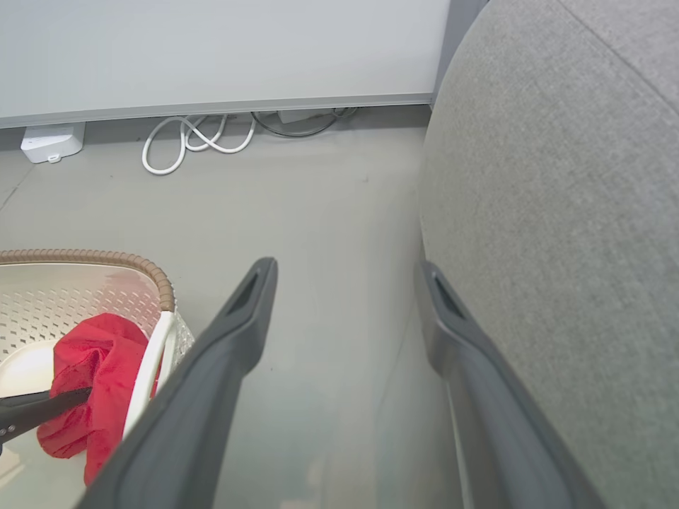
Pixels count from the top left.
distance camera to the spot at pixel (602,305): 115 mm.
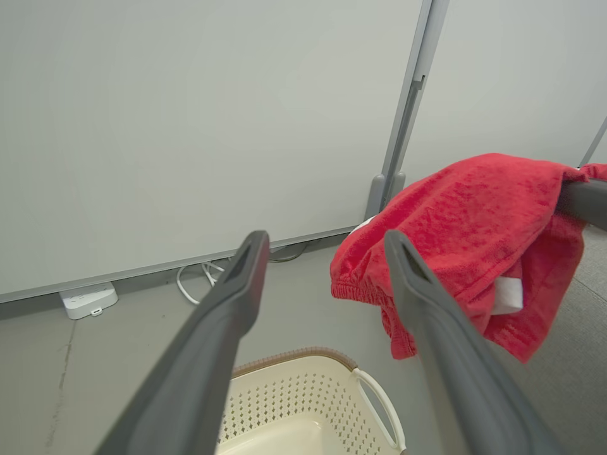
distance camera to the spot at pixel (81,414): 519 mm.
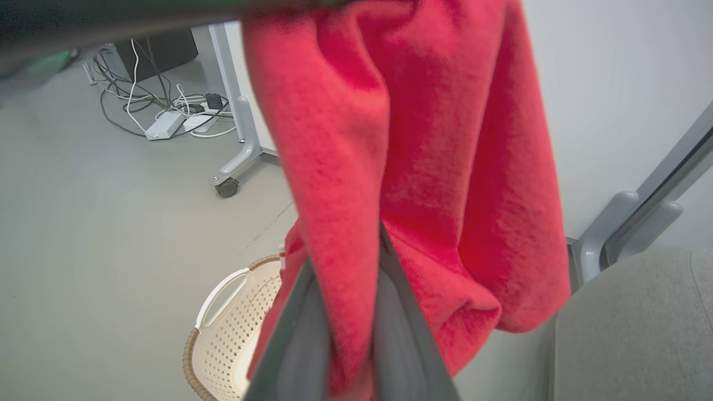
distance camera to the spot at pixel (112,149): 997 mm.
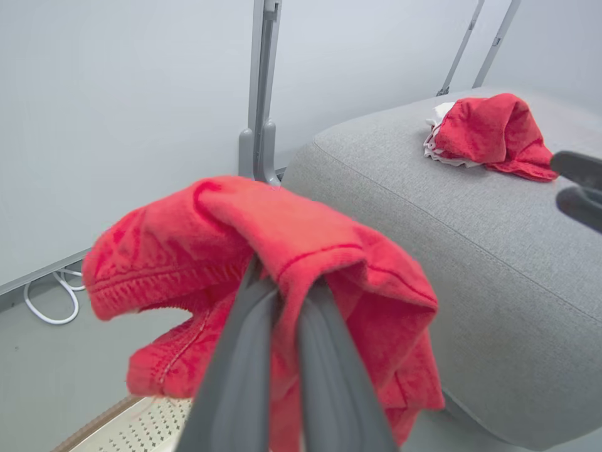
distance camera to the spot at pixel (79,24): 395 mm.
